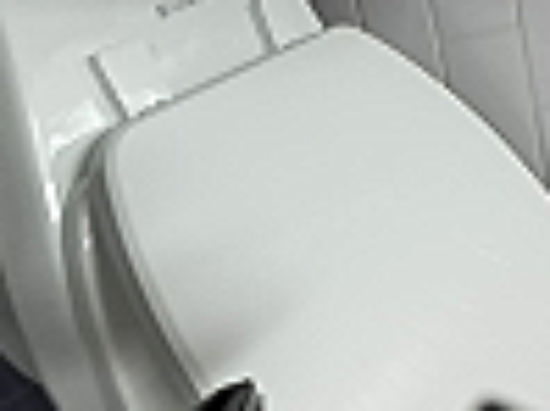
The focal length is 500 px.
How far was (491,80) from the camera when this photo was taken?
493 mm

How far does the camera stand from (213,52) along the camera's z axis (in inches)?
14.92

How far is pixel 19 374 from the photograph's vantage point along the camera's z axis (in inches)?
25.37

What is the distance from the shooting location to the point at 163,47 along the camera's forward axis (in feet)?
1.15

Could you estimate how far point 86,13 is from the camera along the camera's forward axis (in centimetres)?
31.6

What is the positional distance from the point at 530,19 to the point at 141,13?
0.35 m

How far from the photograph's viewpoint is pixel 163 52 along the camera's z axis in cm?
35.1

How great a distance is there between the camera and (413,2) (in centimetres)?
51.6

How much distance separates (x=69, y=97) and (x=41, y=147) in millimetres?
35

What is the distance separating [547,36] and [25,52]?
429mm

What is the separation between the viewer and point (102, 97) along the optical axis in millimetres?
318

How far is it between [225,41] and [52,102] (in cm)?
14.4

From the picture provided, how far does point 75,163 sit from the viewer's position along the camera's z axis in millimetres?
301

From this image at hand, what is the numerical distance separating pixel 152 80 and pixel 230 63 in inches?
2.78

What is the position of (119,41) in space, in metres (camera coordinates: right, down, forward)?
(-0.098, -0.105, 0.329)

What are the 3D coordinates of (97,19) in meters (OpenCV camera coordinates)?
(-0.109, -0.115, 0.321)

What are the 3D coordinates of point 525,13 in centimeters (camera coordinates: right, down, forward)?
(23.6, -18.1, 45.1)
